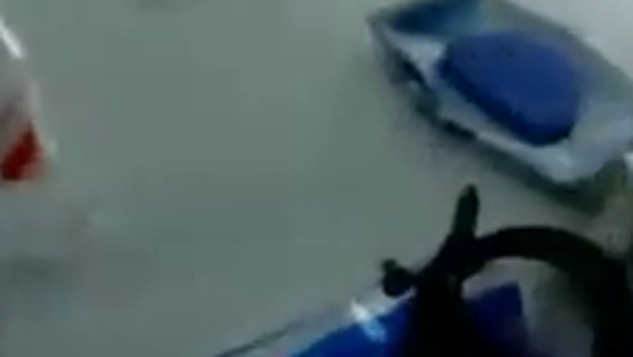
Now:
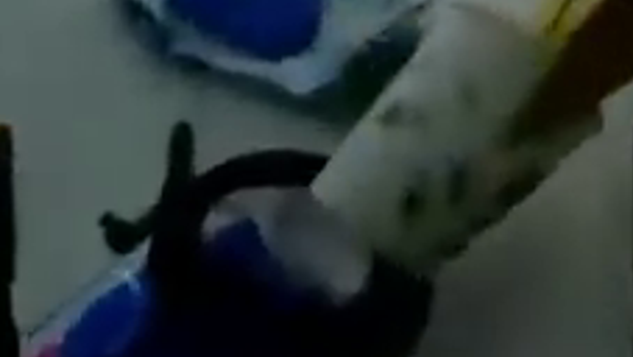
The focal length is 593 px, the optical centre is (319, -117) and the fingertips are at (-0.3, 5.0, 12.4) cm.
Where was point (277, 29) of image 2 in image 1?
[544, 117]
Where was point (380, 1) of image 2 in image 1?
out of view
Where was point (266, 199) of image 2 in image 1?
[531, 270]
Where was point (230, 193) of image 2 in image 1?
[498, 259]
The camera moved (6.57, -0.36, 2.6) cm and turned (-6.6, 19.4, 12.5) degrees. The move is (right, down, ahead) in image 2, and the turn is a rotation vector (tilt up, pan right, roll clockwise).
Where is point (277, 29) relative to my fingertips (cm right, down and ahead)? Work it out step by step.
In image 1: (544, 117)
Lens distortion: too large to triangulate
Depth ~ 34.1 cm
Right of the camera ~ -2.5 cm
Down from the camera ~ 8.6 cm
Offset = (right, down, depth) - fingertips = (-2.5, 8.6, 34.1) - (-0.3, 5.0, 12.4) = (-2.2, 3.6, 21.7) cm
Would closing now pinch that exact spot? no
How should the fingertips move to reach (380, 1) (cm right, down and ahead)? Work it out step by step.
In image 1: out of view, so can't triangulate
Depth ~ 35.6 cm
Right of the camera = (x - centre x) * depth / focal length = (380 - 319) * 35.6 / 593 = 3.7 cm
Down from the camera = (y - centre y) * depth / focal length = (1 - (-117)) * 35.6 / 593 = 7.1 cm
Offset = (right, down, depth) - fingertips = (3.7, 7.1, 35.6) - (-0.3, 5.0, 12.4) = (4.0, 2.1, 23.2) cm
Would closing now pinch that exact spot? no
